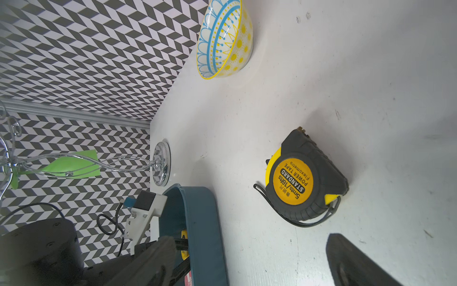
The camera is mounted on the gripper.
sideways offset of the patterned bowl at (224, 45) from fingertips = left 0.027 m
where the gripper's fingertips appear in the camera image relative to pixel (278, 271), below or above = above
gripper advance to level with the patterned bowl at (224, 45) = 0.265 m
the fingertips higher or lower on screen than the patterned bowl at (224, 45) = lower
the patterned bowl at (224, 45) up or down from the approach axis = up
